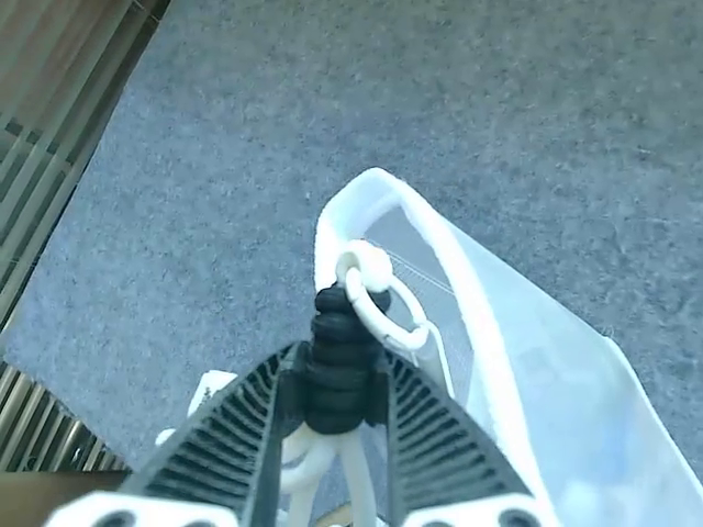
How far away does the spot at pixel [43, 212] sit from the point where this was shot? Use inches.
23.1 inches

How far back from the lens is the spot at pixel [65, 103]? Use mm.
575 millimetres

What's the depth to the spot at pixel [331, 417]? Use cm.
11.9 centimetres

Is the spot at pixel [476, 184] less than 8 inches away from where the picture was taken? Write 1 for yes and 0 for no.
0

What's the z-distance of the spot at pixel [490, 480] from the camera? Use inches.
3.3 inches

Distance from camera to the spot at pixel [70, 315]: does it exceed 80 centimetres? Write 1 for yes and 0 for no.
0

